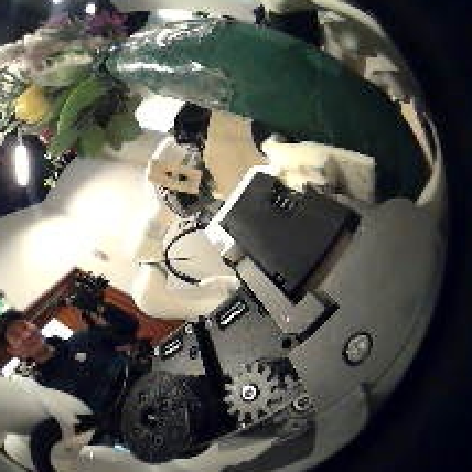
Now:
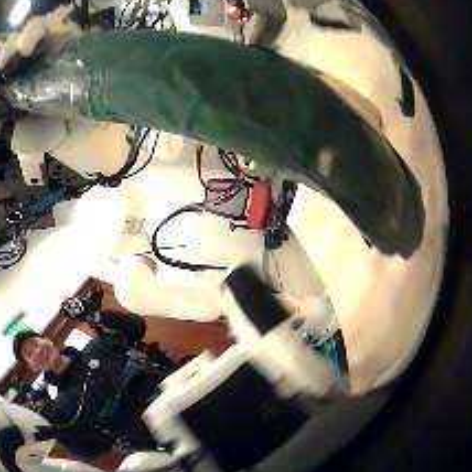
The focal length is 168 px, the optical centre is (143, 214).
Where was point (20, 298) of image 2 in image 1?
[2, 276]
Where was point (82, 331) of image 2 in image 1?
[61, 322]
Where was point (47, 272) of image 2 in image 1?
[34, 254]
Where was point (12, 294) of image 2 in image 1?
out of view
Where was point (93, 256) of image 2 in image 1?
[85, 246]
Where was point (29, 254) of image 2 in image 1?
[18, 233]
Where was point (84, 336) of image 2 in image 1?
[62, 327]
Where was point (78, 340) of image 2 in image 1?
[55, 330]
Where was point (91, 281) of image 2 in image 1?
[76, 271]
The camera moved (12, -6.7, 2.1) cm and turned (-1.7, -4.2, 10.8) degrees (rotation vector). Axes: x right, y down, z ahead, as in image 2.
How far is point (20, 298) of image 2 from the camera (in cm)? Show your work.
Same point in image 1: (2, 276)
Lens distortion: too large to triangulate
Depth ≈ 141.8 cm
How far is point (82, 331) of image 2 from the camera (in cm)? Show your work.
Same point in image 1: (61, 322)
Lens distortion: too large to triangulate
Depth ≈ 131.9 cm
